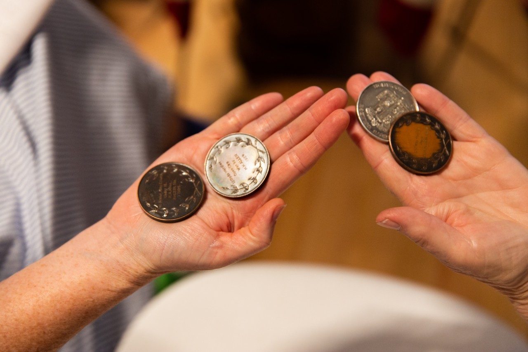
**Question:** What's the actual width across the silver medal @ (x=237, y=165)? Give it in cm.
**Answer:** 4.5 centimeters

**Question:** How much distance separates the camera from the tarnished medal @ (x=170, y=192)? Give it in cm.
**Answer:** 35.4 centimeters

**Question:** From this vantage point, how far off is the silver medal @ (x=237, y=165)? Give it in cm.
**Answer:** 36.3 centimeters

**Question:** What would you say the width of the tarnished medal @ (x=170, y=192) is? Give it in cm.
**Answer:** 4.5 centimeters

